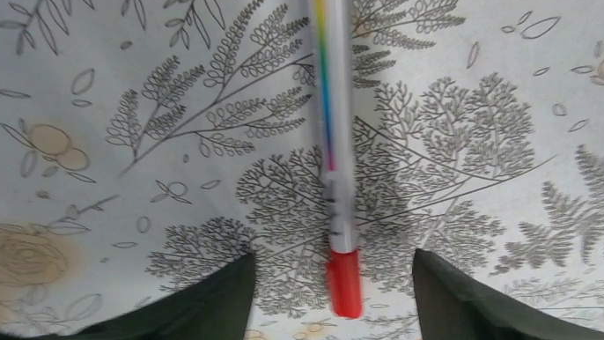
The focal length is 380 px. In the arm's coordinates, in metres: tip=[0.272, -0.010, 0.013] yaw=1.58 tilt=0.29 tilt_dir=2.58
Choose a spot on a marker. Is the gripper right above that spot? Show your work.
Marker: at (328, 68)
Spot straight below the gripper: (334, 258)
Error right in the image ≈ -0.001 m
Error up in the image ≈ 0.073 m
Image right, in the arm's axes = (cos(yaw), sin(yaw)) = (cos(1.58), sin(1.58)) = (-0.009, 1.000)
Image up, in the arm's axes = (-sin(yaw), cos(yaw)) = (-1.000, -0.009)
Move = error right · image right + error up · image up = -0.001 · (-0.009, 1.000) + 0.073 · (-1.000, -0.009) = (-0.073, -0.002) m
Target = tip + move = (0.272, -0.010) + (-0.073, -0.002) = (0.199, -0.012) m
Length of the move = √((-0.073)² + (-0.002)²) = 0.073 m
Lined up (within 0.02 m)? 0.073 ≥ 0.02, so no
